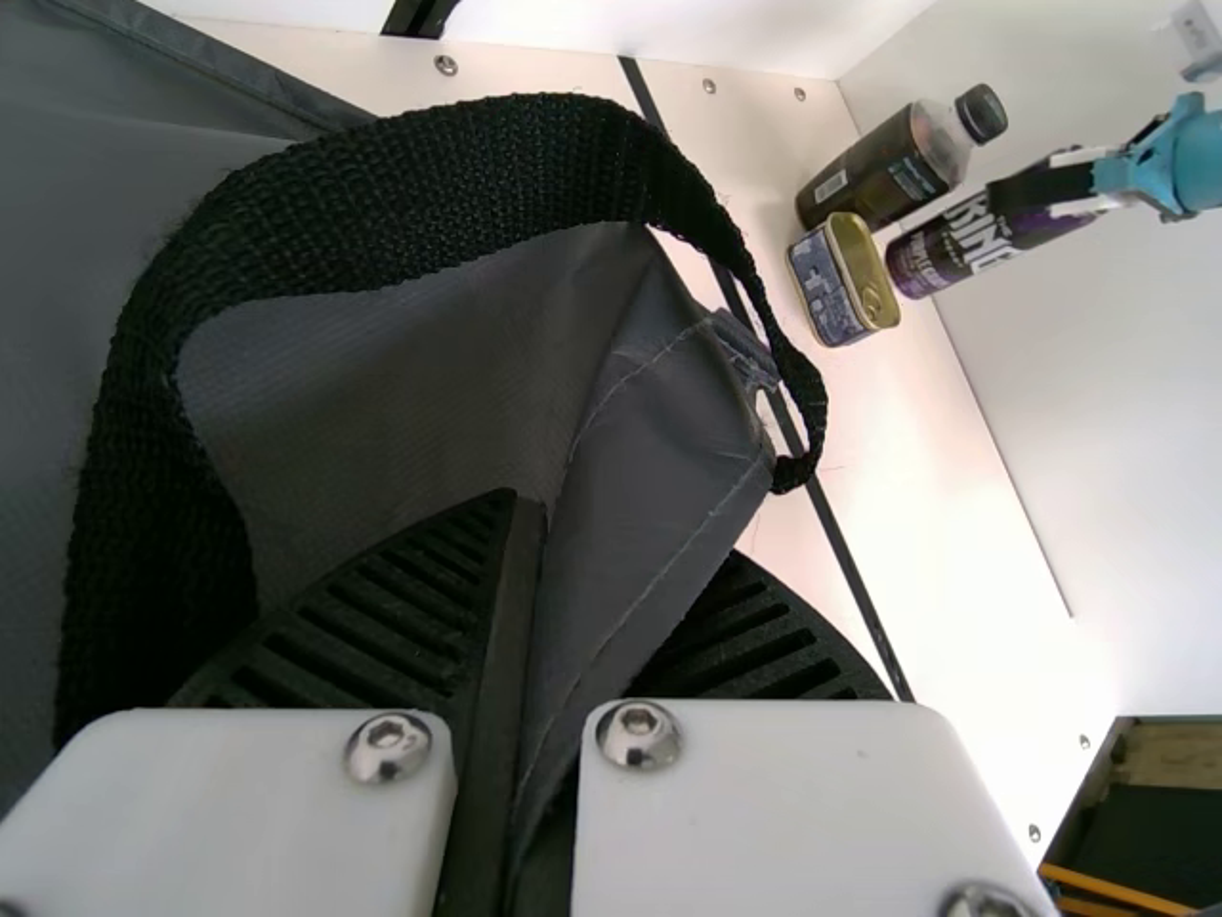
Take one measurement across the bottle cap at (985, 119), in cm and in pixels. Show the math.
Actual span ~ 3.9 cm
Endpoints: (968, 90), (995, 136)
Span in the image = sqrt((995 - 968)**2 + (136 - 90)**2) = 53 px
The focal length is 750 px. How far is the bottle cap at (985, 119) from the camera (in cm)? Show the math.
Distance = focal length * actual span / span in the image = 750 * 3.9 / 53 = 55.2 cm
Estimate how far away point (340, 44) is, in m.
0.410
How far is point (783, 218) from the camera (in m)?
0.621
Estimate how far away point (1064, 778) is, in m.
0.625
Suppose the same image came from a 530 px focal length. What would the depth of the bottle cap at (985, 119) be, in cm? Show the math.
Distance = focal length * actual span / span in the image = 530 * 3.9 / 53 = 39.0 cm
